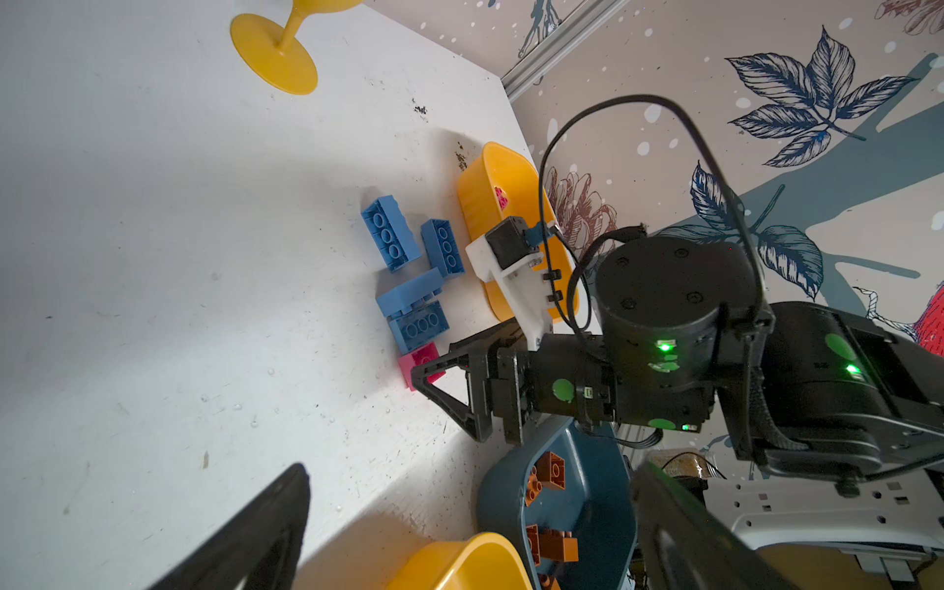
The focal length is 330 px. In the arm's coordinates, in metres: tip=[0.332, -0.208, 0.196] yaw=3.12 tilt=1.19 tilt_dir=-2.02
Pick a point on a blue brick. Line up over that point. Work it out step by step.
Blue brick: at (395, 240)
Going straight down, the gripper lands at: (251, 494)
Offset right in the picture ≈ 0.060 m
Offset up in the picture ≈ 0.201 m
Picture right, in the arm's axes = (cos(yaw), sin(yaw)) = (cos(3.12), sin(3.12)) = (-1.000, 0.022)
Picture up, in the arm's axes = (-sin(yaw), cos(yaw)) = (-0.022, -1.000)
Move = offset right * picture right + offset up * picture up = 0.060 * (-1.000, 0.022) + 0.201 * (-0.022, -1.000) = (-0.064, -0.200) m
New position = tip + move = (0.332, -0.208) + (-0.064, -0.200) = (0.268, -0.408) m
Distance to move = sqrt((-0.064)^2 + (-0.200)^2) = 0.210 m
Lined up already (within 0.02 m)? 0.210 >= 0.02, so no
